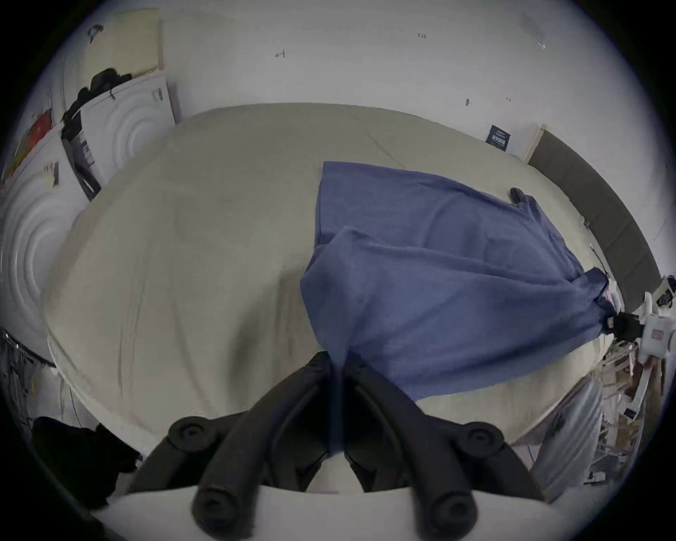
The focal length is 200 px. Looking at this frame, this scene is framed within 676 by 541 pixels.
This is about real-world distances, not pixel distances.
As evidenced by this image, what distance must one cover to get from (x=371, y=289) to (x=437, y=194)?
21.2cm

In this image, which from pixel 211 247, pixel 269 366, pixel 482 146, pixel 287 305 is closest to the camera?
pixel 269 366

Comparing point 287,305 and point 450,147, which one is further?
point 450,147

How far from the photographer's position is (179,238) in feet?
0.623

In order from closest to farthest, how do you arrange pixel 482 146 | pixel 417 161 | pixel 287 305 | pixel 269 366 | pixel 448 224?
1. pixel 269 366
2. pixel 287 305
3. pixel 448 224
4. pixel 417 161
5. pixel 482 146

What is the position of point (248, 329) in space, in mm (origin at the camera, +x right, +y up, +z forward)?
(-74, -48, 149)

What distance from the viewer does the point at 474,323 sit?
0.160 m

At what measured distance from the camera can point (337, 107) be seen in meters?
0.655

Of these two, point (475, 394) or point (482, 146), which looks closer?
point (475, 394)

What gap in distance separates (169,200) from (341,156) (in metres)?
0.300

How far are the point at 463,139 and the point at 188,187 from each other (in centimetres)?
95.1

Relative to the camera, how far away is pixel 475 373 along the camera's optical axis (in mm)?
143

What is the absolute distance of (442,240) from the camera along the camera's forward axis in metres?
0.218

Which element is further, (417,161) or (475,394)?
(417,161)

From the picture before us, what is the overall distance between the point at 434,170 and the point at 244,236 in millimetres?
360

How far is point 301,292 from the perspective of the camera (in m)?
0.171

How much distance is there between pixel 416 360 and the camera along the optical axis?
5.71 inches

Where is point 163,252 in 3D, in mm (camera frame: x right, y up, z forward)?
(-208, 22, 177)

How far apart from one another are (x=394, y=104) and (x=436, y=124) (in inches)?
9.13

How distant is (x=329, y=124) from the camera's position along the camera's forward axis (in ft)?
1.451

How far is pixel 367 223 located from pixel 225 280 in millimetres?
161

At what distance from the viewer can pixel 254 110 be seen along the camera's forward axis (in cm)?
57.0

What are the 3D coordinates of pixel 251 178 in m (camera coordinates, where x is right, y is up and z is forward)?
(-0.131, 0.139, 0.261)
